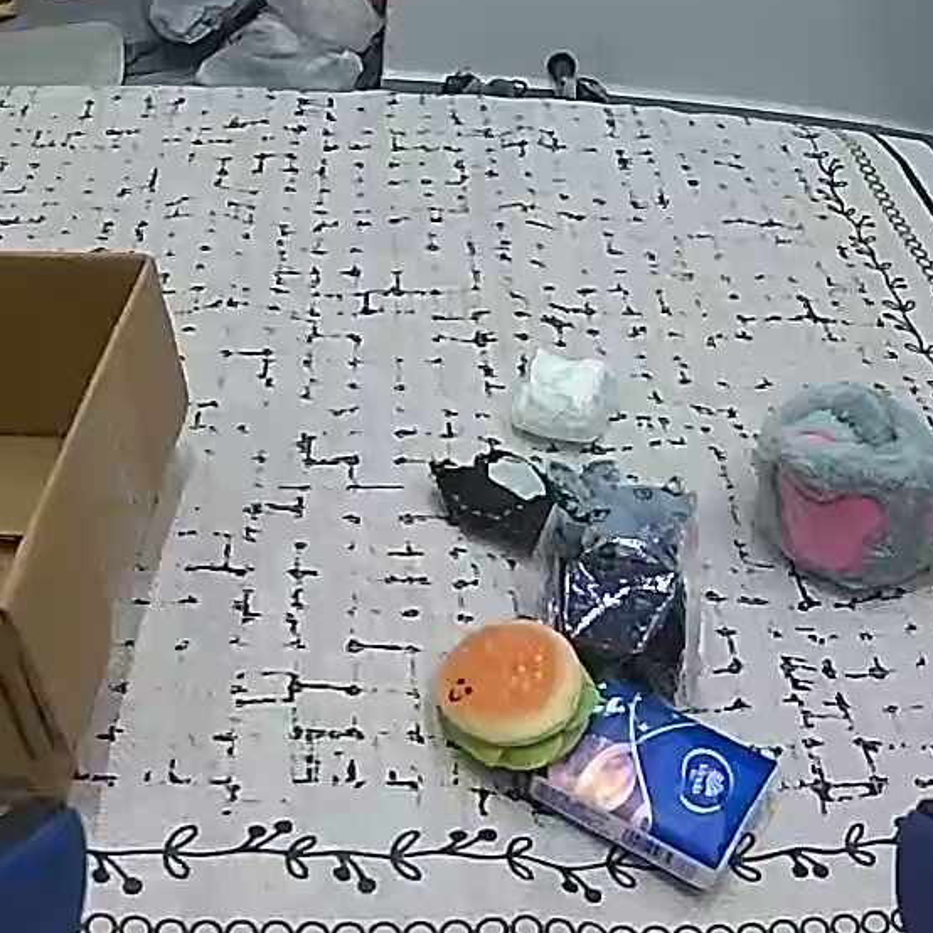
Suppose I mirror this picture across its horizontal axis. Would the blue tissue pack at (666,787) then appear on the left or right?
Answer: Right.
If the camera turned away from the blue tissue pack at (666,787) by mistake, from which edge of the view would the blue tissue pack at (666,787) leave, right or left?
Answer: Right.
